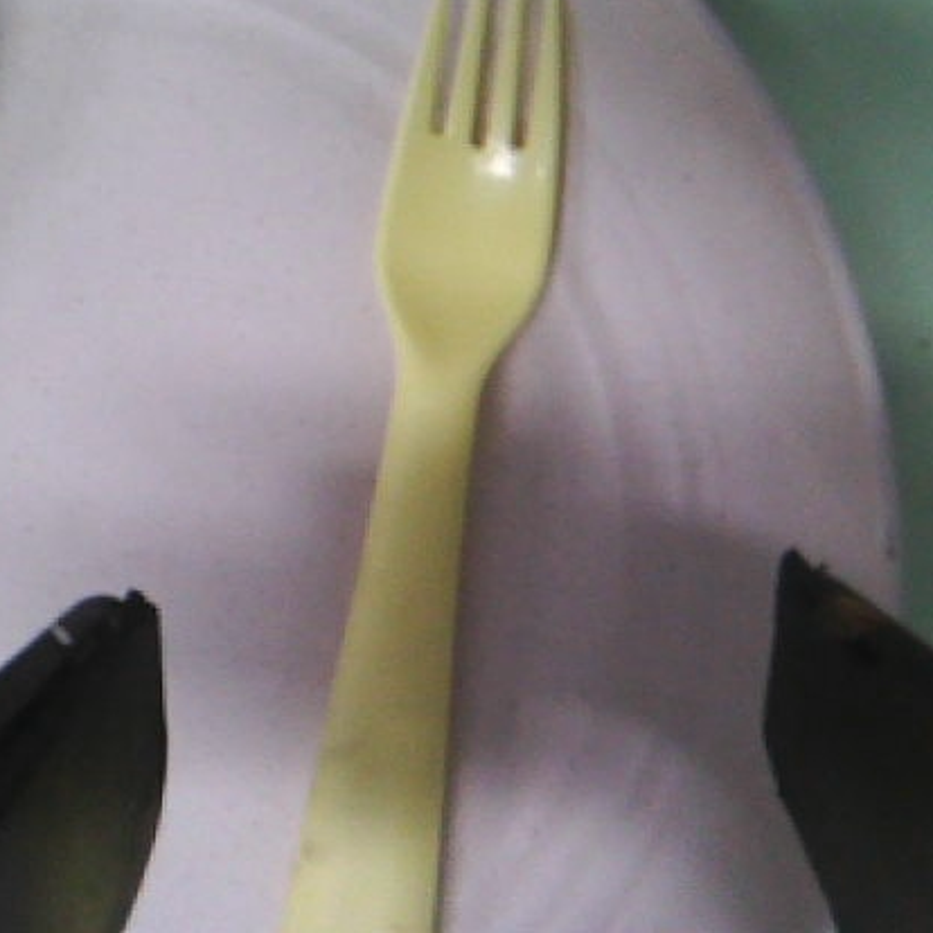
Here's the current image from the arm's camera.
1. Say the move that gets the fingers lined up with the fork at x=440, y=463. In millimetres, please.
left 3; up 1
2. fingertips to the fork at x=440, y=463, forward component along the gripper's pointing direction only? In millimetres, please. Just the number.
48
